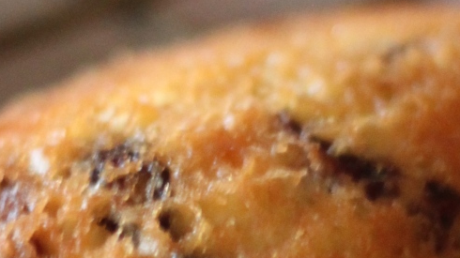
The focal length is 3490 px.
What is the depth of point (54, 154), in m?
0.310
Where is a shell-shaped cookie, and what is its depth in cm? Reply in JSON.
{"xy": [265, 240], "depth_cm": 30.2}
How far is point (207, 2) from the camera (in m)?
0.389
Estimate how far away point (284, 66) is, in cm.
31.9
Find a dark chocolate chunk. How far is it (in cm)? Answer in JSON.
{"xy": [347, 163], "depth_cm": 30.8}
